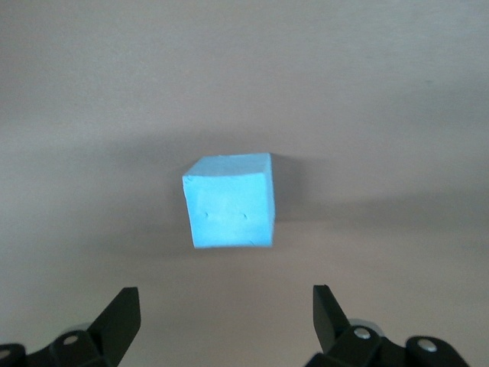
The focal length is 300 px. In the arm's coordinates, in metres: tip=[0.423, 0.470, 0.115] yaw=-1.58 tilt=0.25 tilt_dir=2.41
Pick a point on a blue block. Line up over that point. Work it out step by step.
Blue block: at (228, 189)
Spot straight below the gripper: (255, 209)
Offset right in the image ≈ -0.005 m
Offset up in the image ≈ 0.050 m
Image right, in the arm's axes = (cos(yaw), sin(yaw)) = (cos(-1.58), sin(-1.58)) = (-0.009, -1.000)
Image up, in the arm's axes = (-sin(yaw), cos(yaw)) = (1.000, -0.009)
Move = offset right · image right + offset up · image up = -0.005 · (-0.009, -1.000) + 0.050 · (1.000, -0.009) = (0.050, 0.005) m
Goal = tip + move = (0.423, 0.470) + (0.050, 0.005) = (0.473, 0.475) m
Distance to move = √(0.050² + 0.005²) = 0.050 m
Already lined up (within 0.02 m)? 0.050 ≥ 0.02, so no
